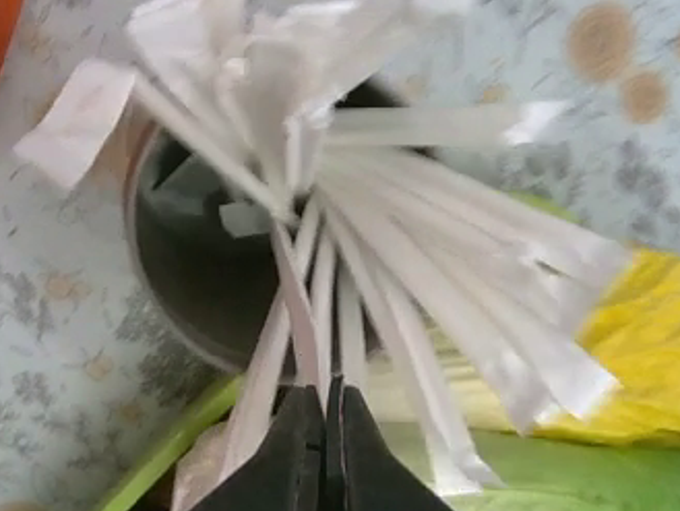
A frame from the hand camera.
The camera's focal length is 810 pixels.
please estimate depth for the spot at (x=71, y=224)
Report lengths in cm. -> 39.2 centimeters or so.
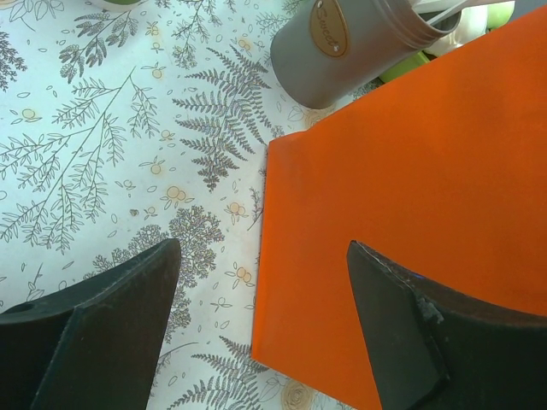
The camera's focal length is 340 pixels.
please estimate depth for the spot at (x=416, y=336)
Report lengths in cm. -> 8.3 centimeters or so.
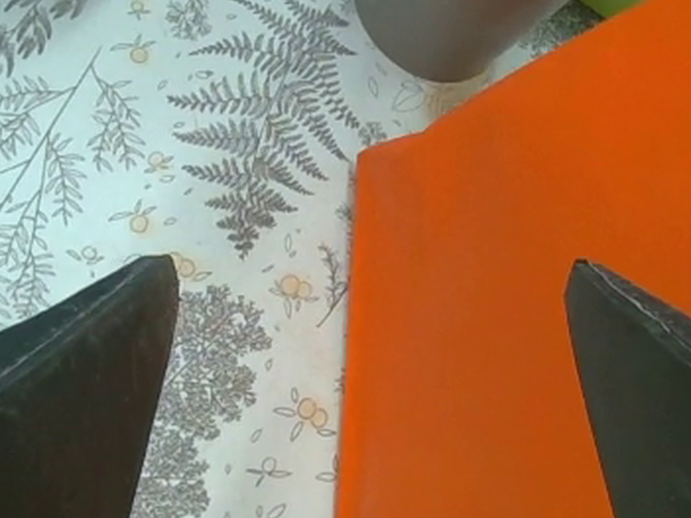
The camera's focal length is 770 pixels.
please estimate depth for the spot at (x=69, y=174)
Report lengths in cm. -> 36.3 centimeters or so.
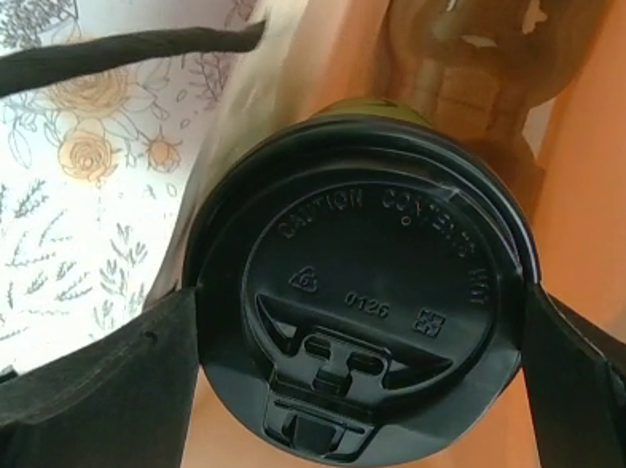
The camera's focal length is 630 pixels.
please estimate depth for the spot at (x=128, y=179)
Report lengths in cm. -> 35.4 centimeters or so.
